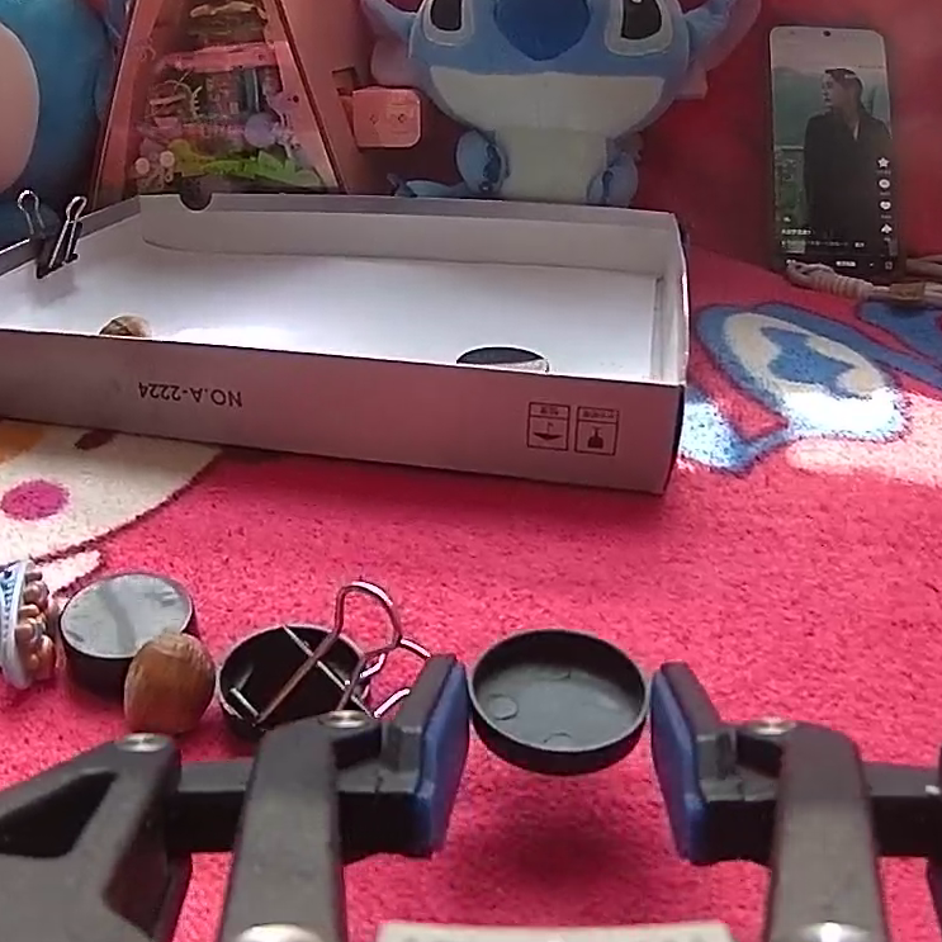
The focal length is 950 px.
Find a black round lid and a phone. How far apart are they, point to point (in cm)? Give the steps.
Black round lid: pixel (558, 701), depth ≈ 16.0 cm
Phone: pixel (836, 151), depth ≈ 51.1 cm
Gap in the image plane ≈ 27.0 cm
Depth gap = 51.1 − 16.0 = 35.1 cm
Total distance = √(gap in the image plane² + depth gap²) = √(27.0² + 35.1²) = 44.3 cm
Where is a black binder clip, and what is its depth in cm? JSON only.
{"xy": [296, 677], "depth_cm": 18.2}
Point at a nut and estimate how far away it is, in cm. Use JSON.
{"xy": [169, 682], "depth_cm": 17.7}
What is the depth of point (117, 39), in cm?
49.2
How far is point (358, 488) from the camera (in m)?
0.273
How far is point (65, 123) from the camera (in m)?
0.479
